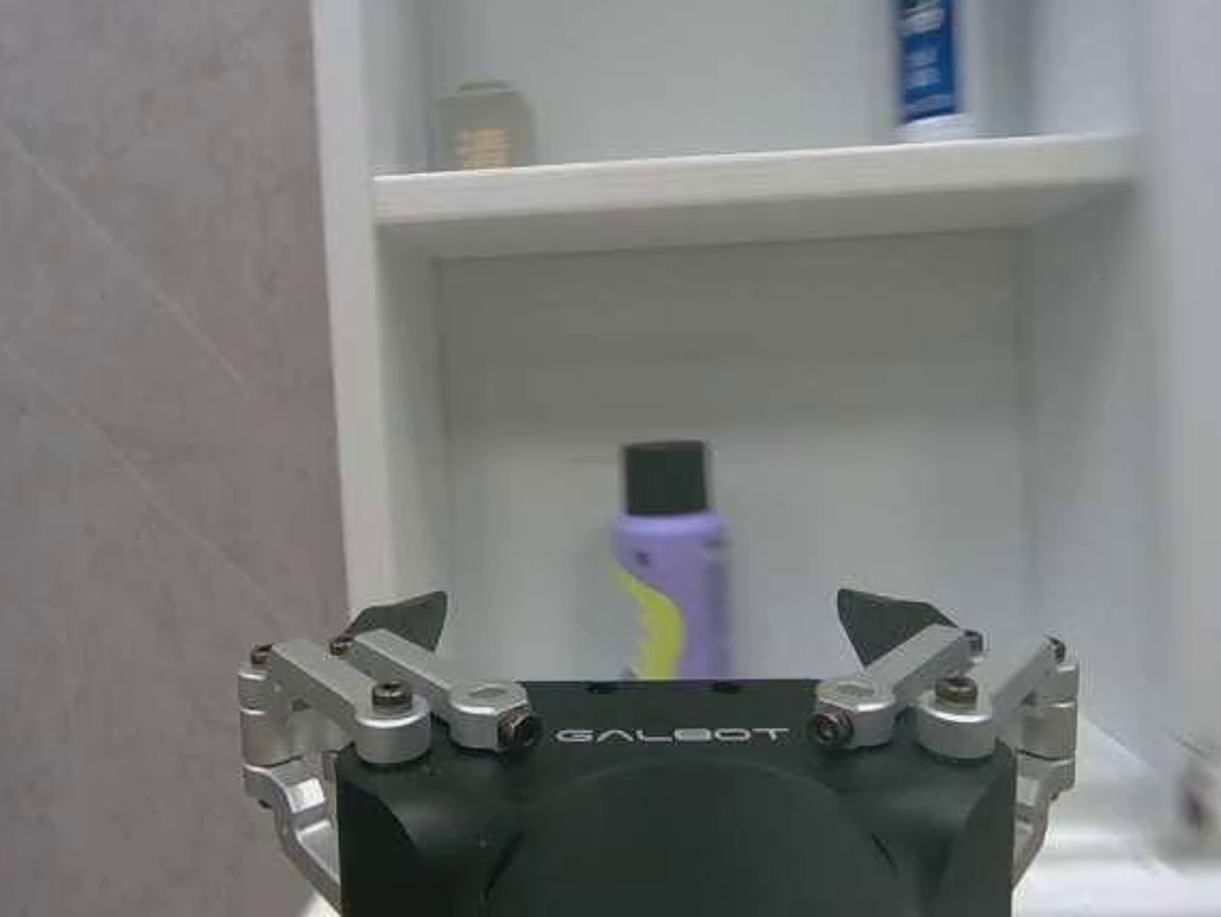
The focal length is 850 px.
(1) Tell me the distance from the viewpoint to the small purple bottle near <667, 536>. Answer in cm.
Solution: The small purple bottle near <667, 536> lies at roughly 32.1cm from the camera.
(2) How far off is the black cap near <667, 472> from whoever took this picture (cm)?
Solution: Measured from the camera, the black cap near <667, 472> is 32.6cm away.
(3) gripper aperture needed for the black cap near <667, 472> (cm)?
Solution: Measured across, the black cap near <667, 472> comes to 3.2cm.
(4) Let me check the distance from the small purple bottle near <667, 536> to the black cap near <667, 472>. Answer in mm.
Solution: The Euclidean distance from the small purple bottle near <667, 536> to the black cap near <667, 472> measures 25mm.
